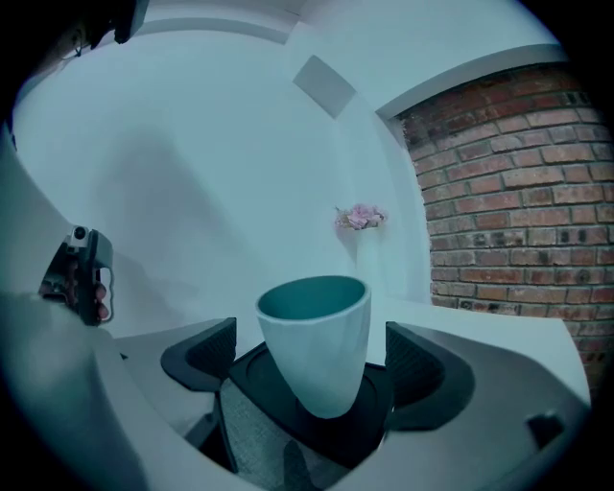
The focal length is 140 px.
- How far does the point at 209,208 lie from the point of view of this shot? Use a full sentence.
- In this image, the depth of the point at 209,208 is roughly 0.274 metres.
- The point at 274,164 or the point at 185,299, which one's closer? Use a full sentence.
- Looking at the point at 185,299 and the point at 274,164, what sits nearer the lens is the point at 185,299.
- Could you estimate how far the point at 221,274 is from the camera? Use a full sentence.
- From the viewpoint of this photo, the point at 221,274 is 0.285 metres away.
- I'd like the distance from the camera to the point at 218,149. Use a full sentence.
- The distance from the camera to the point at 218,149 is 0.276 metres.
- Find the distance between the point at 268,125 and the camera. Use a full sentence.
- In this image, the depth of the point at 268,125 is roughly 0.336 metres.
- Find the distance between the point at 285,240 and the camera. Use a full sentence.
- From the viewpoint of this photo, the point at 285,240 is 0.360 metres away.
